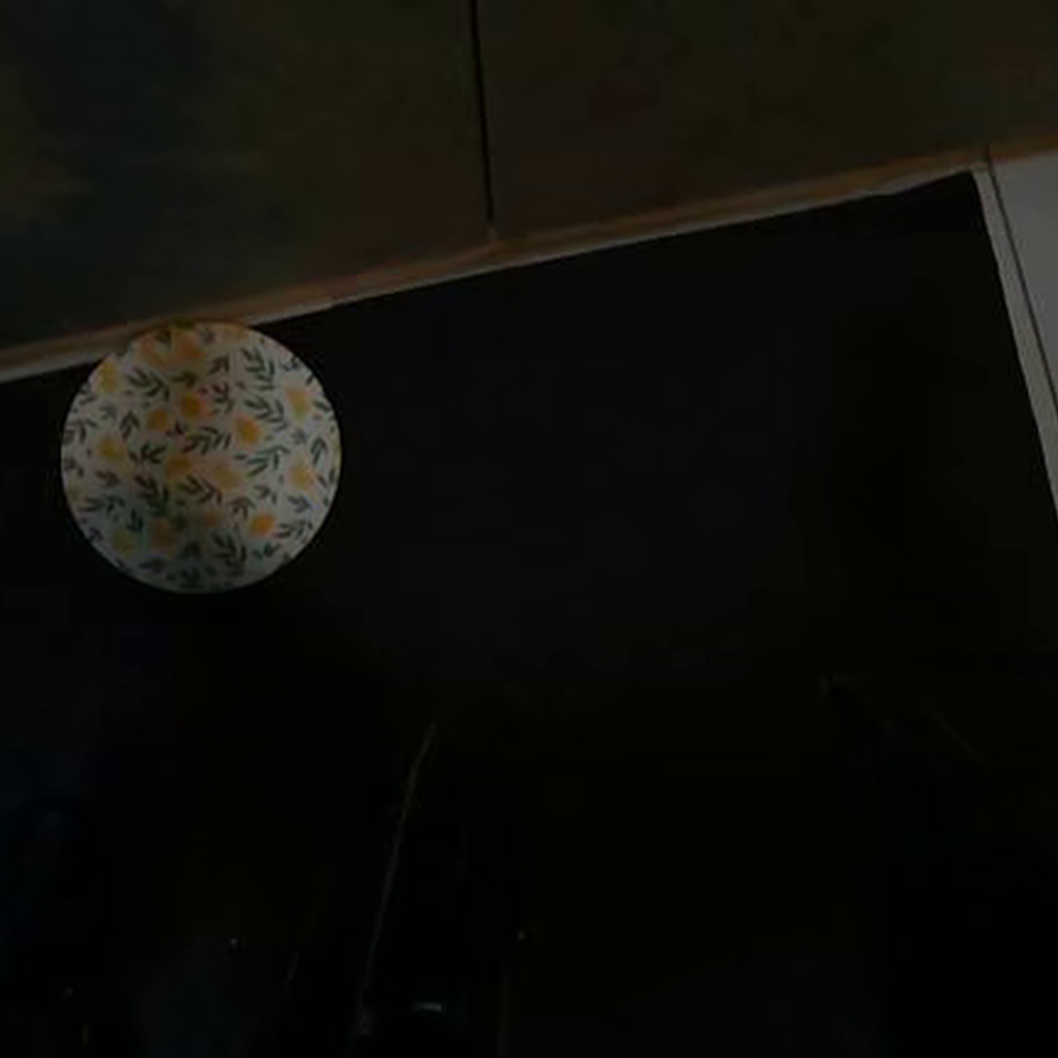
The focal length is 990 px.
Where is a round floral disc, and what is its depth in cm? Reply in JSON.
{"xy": [202, 454], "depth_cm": 69.2}
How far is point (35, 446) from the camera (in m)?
0.689
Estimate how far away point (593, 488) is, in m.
0.706
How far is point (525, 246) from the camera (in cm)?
67.0
